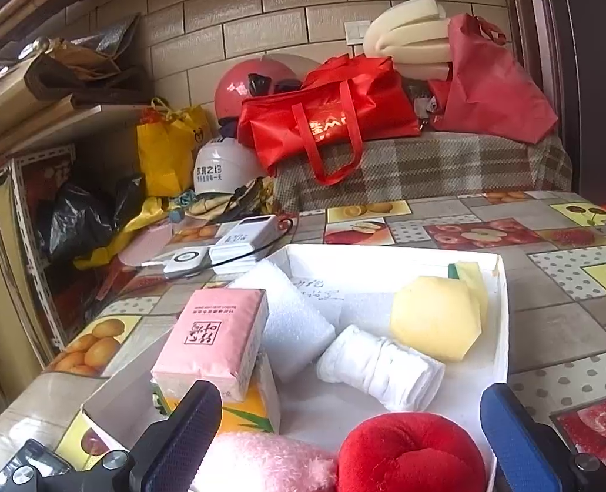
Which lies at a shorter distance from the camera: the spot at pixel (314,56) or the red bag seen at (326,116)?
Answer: red bag seen at (326,116)
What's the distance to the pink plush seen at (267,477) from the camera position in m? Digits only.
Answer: 0.126
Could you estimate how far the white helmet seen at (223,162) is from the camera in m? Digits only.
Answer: 0.951
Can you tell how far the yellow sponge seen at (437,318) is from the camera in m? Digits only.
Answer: 0.241
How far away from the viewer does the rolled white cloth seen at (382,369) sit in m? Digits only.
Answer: 0.209
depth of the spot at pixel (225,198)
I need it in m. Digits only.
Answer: 0.946
